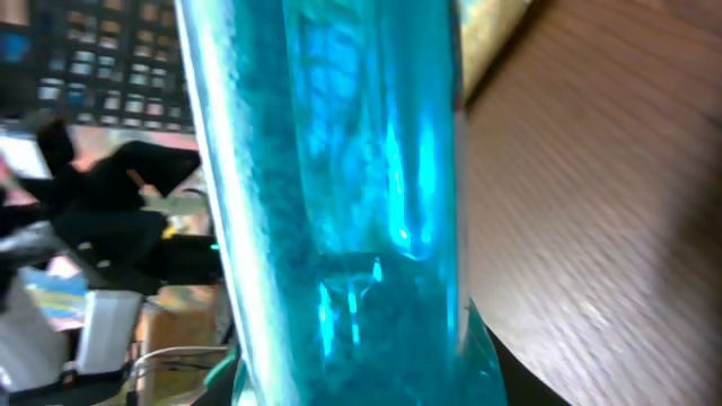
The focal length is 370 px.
The z-distance from the camera to pixel column 693, row 197 is 10 centimetres.
The z-distance from the camera to pixel column 606, row 203 is 12 centimetres.
The z-distance from the camera to pixel column 184, row 118 is 42 centimetres.
